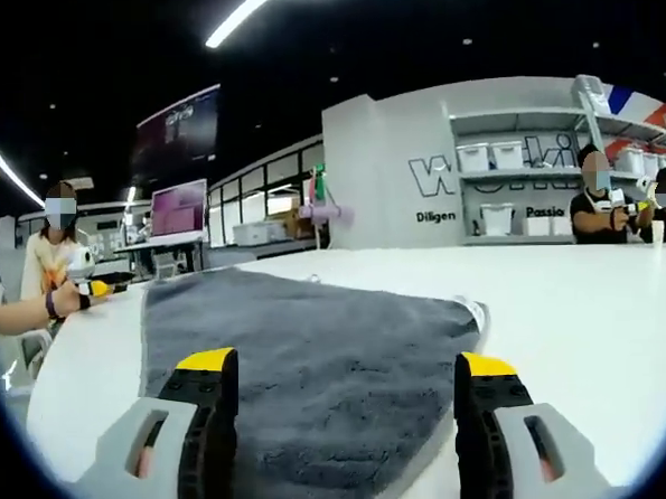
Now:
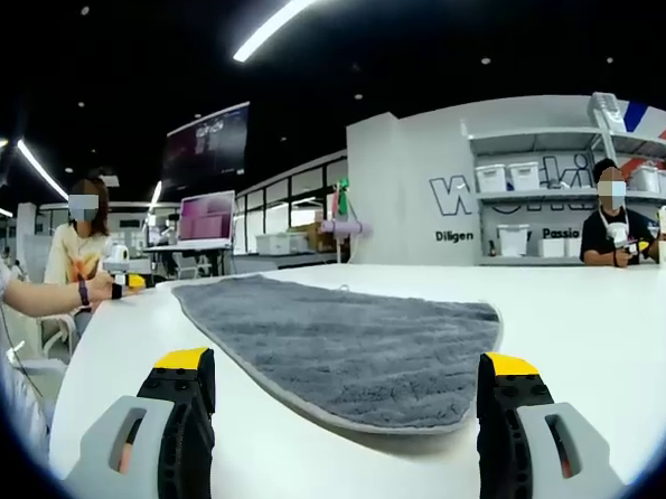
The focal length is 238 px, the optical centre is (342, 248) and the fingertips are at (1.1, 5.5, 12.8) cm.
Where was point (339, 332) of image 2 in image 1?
[311, 331]
